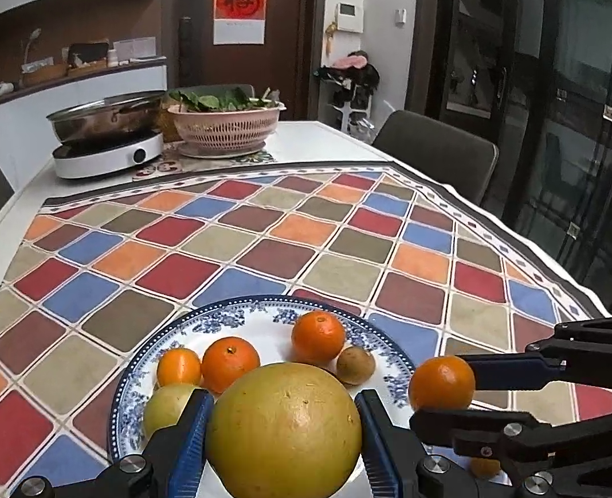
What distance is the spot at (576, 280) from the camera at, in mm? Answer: 1105 millimetres
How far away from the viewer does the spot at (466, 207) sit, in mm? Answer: 593 millimetres
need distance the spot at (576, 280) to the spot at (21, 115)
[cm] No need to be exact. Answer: 262 centimetres
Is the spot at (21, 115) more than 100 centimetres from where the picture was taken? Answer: yep
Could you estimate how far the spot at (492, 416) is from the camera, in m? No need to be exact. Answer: 0.11 metres
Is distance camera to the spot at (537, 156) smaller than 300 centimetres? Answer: yep
